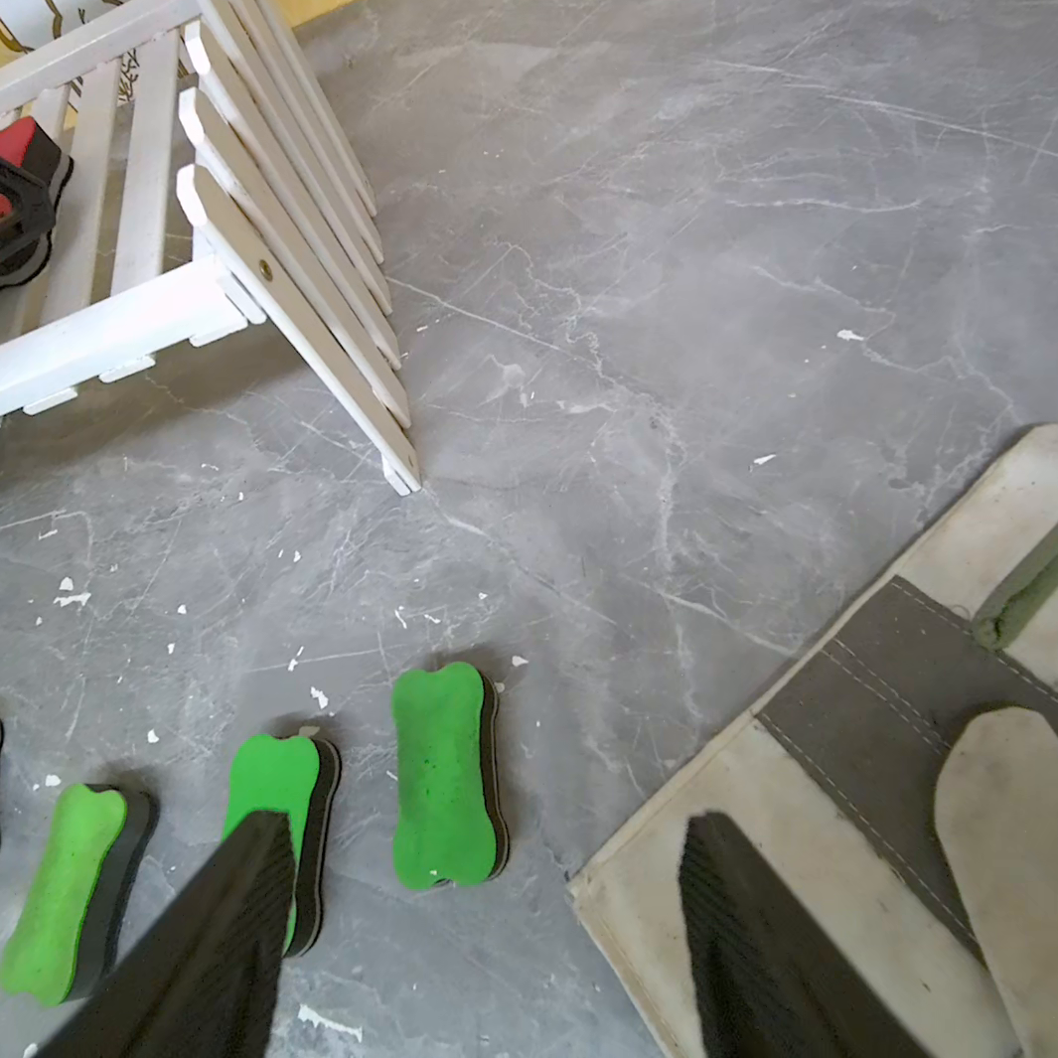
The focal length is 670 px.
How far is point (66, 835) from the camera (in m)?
0.278
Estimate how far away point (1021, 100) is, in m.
0.325
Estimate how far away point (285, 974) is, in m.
0.073
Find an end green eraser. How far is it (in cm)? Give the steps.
Pixel: (59, 948)
Edge pixels: (34, 879), (120, 908)
Span in the image = √((120 - 34)² + (908 - 879)²) = 91 px
Physical span ≈ 3.7 cm
Distance = focal length × physical span / span in the image = 670 × 3.7 / 91 = 27.2 cm
